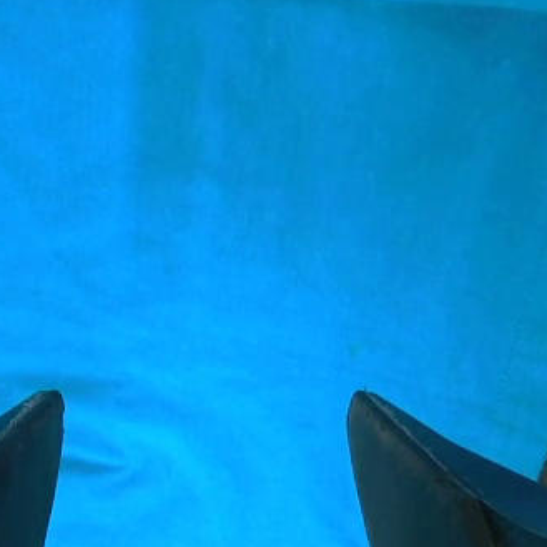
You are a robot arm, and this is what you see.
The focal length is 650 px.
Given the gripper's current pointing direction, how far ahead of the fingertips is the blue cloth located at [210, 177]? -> 0.095 m.
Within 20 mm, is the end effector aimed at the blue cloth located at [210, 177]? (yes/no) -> Yes.
